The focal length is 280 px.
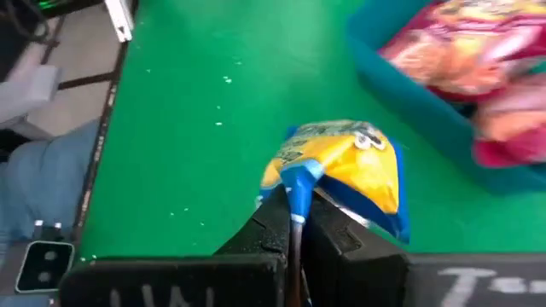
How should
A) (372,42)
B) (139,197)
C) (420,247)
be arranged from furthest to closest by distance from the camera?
1. (139,197)
2. (372,42)
3. (420,247)

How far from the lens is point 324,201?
8.9cm

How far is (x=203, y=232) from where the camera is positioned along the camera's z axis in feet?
0.843

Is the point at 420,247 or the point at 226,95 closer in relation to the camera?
the point at 420,247

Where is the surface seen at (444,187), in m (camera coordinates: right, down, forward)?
(0.135, 0.028, 0.215)

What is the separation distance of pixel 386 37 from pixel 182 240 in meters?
0.271

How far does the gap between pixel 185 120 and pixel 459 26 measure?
265 millimetres

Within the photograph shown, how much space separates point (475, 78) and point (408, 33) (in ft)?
0.299

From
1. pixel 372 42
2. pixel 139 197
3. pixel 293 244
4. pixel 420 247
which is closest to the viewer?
pixel 293 244

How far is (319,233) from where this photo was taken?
72 millimetres

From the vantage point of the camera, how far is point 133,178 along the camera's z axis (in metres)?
0.306

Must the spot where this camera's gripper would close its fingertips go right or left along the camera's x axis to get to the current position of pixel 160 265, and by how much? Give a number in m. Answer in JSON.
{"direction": "left", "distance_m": 0.025}

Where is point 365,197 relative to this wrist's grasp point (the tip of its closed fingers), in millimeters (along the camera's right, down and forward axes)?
(23, -2, -10)

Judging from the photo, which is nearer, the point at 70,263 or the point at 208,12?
the point at 70,263

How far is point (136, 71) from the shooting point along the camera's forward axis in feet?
1.243

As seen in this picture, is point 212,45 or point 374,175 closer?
point 374,175

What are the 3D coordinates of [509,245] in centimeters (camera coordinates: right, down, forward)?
(16.5, 6.5, 19.0)

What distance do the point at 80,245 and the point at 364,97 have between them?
1.073 feet

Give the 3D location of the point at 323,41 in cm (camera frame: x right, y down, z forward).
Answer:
(5.8, -12.1, 30.6)

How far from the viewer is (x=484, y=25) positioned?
0.179m

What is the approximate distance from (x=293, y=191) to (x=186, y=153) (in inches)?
9.19

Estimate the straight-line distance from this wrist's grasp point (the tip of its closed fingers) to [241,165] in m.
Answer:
0.169

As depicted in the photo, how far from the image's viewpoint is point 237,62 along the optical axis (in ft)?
1.084

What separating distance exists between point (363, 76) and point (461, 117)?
0.105 m

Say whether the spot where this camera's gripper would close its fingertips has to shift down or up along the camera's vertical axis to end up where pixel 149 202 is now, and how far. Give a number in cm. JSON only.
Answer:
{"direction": "down", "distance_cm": 3.5}

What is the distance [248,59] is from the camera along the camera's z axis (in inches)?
12.88

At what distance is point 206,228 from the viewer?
25.7 centimetres
